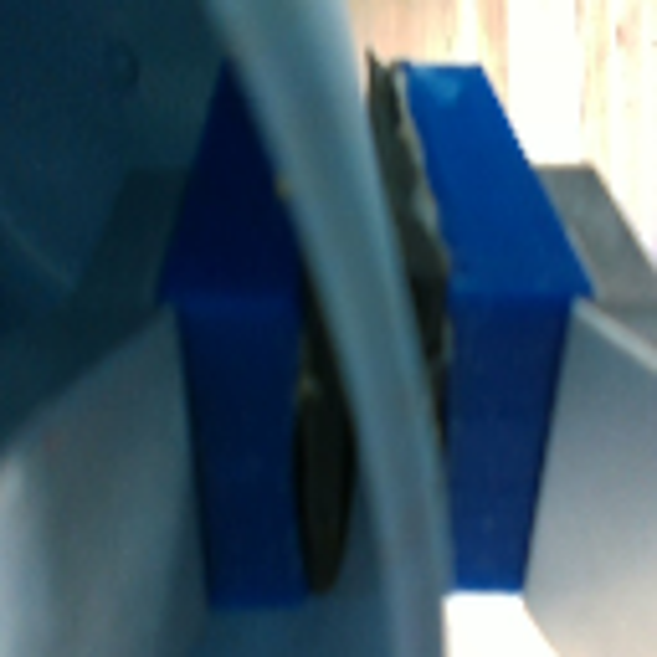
### At what distance from the camera does the spot at x=608, y=64 appear, in mm? A rough figure will do. Digits only.
623

### If you stretched a string from the spot at x=618, y=48 straight to the spot at x=582, y=94, how long would it be, in mm? A rough figure will do. Digits only.
47

### Distance of the spot at x=618, y=48 from the lens, in mm? A rough figure will do. Digits only.
622

### From where this photo was taken, how far away is the spot at x=459, y=43, in mm? A rough figure will do. Digits only.
622

### Depth reading at the spot at x=582, y=94, in mm? A rough figure will do. Digits only.
625

### What distance is the spot at x=546, y=105 from the camera at, in mm? A rough figure will do. Digits only.
626

### Can you estimate how far the spot at x=459, y=43 is from the spot at x=546, y=105, in mm? A rough figure will do. Digits only.
97

